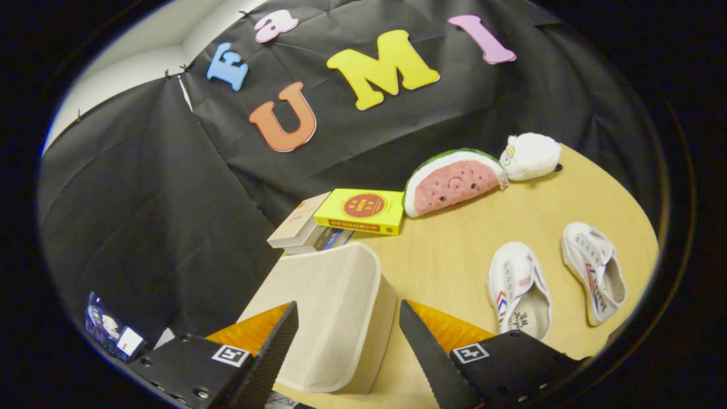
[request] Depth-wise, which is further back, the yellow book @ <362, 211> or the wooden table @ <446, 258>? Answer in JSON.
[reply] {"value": "yellow book"}
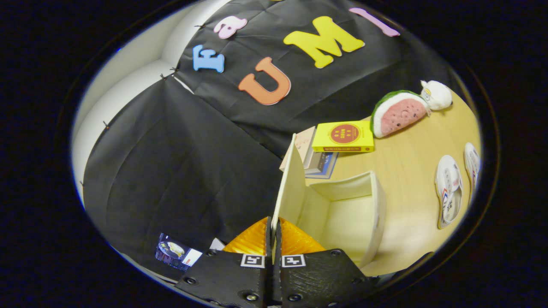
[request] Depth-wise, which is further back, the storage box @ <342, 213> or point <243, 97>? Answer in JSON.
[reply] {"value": "point <243, 97>"}
